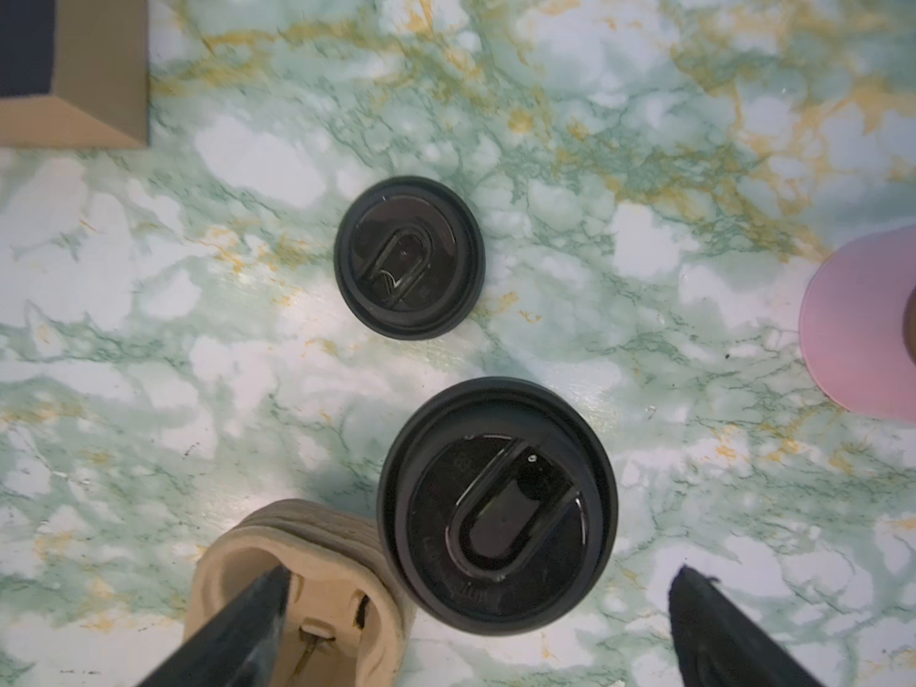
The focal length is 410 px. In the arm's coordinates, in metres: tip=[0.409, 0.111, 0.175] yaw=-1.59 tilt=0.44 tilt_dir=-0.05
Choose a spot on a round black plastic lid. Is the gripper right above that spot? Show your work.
Round black plastic lid: at (497, 503)
Spot straight below the gripper: (465, 521)
Offset right in the image ≈ 0.011 m
Offset up in the image ≈ 0.006 m
Image right, in the arm's axes = (cos(yaw), sin(yaw)) = (cos(-1.59), sin(-1.59)) = (-0.019, -1.000)
Image up, in the arm's axes = (-sin(yaw), cos(yaw)) = (1.000, -0.019)
Move = offset right · image right + offset up · image up = 0.011 · (-0.019, -1.000) + 0.006 · (1.000, -0.019) = (0.006, -0.011) m
Goal = tip + move = (0.409, 0.111) + (0.006, -0.011) = (0.415, 0.100) m
Distance to move = √(0.006² + (-0.011)²) = 0.013 m
Lined up (within 0.02 m)? 0.013 < 0.02, so yes
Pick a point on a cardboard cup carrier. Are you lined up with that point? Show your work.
Cardboard cup carrier: at (325, 541)
Spot straight below the gripper: (465, 521)
Offset right in the image ≈ -0.065 m
Offset up in the image ≈ -0.033 m
Image right, in the arm's axes = (cos(yaw), sin(yaw)) = (cos(-1.59), sin(-1.59)) = (-0.019, -1.000)
Image up, in the arm's axes = (-sin(yaw), cos(yaw)) = (1.000, -0.019)
Move = offset right · image right + offset up · image up = -0.065 · (-0.019, -1.000) + (-0.033) · (1.000, -0.019) = (-0.032, 0.066) m
Goal = tip + move = (0.409, 0.111) + (-0.032, 0.066) = (0.377, 0.177) m
Distance to move = √((-0.032)² + 0.066²) = 0.073 m
Lined up (within 0.02 m)? 0.073 ≥ 0.02, so no
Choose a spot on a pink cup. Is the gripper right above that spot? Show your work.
Pink cup: at (848, 318)
Spot straight below the gripper: (465, 521)
Offset right in the image ≈ 0.207 m
Offset up in the image ≈ 0.069 m
Image right, in the arm's axes = (cos(yaw), sin(yaw)) = (cos(-1.59), sin(-1.59)) = (-0.019, -1.000)
Image up, in the arm's axes = (-sin(yaw), cos(yaw)) = (1.000, -0.019)
Move = offset right · image right + offset up · image up = 0.207 · (-0.019, -1.000) + 0.069 · (1.000, -0.019) = (0.065, -0.208) m
Goal = tip + move = (0.409, 0.111) + (0.065, -0.208) = (0.474, -0.097) m
Distance to move = √(0.065² + (-0.208)²) = 0.218 m
Lined up (within 0.02 m)? 0.218 ≥ 0.02, so no
